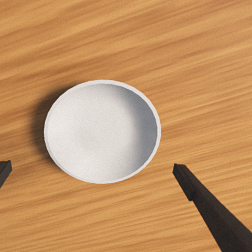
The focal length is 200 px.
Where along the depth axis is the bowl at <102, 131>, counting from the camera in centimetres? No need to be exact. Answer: 20
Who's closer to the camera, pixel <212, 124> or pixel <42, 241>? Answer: pixel <212, 124>
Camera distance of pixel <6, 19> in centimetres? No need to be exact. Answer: 15
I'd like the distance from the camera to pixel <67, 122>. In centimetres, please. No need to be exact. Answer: 19
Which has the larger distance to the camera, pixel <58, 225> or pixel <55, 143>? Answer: pixel <58, 225>
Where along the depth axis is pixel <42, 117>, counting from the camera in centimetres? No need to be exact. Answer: 19
